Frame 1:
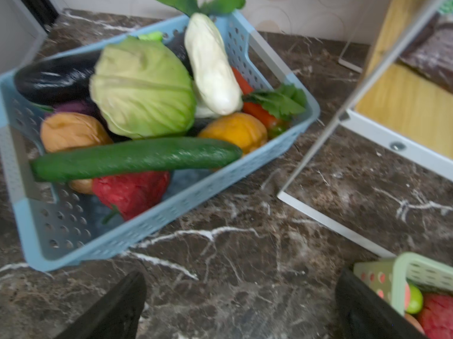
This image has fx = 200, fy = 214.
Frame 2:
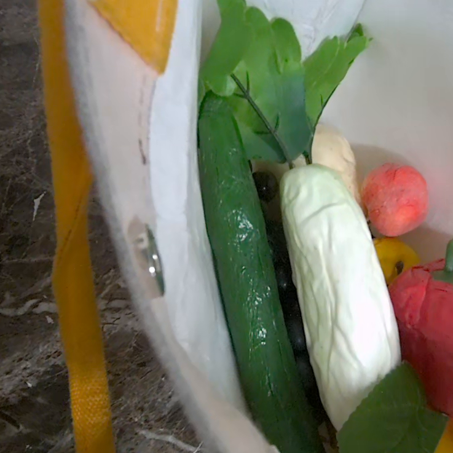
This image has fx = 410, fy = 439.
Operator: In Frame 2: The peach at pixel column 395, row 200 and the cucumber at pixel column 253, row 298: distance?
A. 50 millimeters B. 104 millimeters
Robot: B
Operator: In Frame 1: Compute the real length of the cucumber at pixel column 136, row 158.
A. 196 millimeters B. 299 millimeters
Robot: A
